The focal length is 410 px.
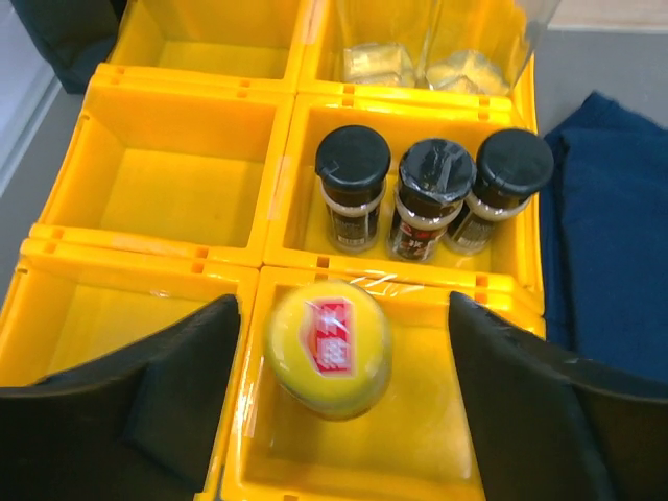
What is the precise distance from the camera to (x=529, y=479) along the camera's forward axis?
0.081 metres

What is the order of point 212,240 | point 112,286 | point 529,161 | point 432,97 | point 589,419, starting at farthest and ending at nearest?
point 212,240 → point 112,286 → point 432,97 → point 529,161 → point 589,419

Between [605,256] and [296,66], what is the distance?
0.807 ft

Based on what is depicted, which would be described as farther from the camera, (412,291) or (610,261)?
(610,261)

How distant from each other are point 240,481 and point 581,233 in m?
0.265

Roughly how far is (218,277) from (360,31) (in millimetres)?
247

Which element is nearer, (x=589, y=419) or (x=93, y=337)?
(x=589, y=419)

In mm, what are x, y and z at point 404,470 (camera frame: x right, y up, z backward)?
(42, -142, -262)

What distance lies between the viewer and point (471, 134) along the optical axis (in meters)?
0.271

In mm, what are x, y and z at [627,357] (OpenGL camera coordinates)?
(179, -66, -250)

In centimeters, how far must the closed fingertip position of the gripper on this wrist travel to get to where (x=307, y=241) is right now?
16.8

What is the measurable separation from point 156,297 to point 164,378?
23.0 centimetres

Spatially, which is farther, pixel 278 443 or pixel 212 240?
pixel 212 240

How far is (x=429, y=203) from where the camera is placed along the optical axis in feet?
0.693

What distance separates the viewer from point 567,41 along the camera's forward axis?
38.0 cm

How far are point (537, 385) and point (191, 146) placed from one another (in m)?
0.316

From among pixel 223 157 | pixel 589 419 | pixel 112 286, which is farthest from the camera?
pixel 223 157

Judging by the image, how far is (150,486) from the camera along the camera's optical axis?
8.4 cm

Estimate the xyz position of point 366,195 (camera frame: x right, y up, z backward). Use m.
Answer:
(0.015, 0.030, -0.223)

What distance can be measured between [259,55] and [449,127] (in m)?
0.206

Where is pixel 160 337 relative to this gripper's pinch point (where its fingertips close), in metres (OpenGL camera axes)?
(-0.046, -0.003, 0.046)

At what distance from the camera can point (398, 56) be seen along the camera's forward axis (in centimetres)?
30.2

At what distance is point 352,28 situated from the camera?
1.114 feet

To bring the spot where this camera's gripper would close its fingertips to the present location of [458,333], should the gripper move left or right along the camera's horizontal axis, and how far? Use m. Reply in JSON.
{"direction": "right", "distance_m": 0.037}

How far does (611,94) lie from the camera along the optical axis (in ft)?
1.179

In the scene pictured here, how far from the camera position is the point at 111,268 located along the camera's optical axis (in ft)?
0.782

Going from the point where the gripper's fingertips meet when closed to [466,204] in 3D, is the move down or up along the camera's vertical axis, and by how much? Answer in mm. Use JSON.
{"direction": "up", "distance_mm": 49}
